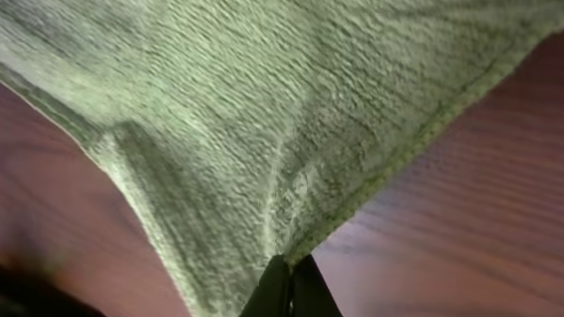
lens-to-surface at (x=380, y=281) distance: 173 millimeters.
depth reading for the surface at (x=231, y=118): 152 millimeters.
the surface at (x=330, y=87) distance from lens: 131 millimeters.
the surface at (x=211, y=166) depth estimate: 169 millimeters.
the surface at (x=401, y=270) depth value: 164 millimeters.
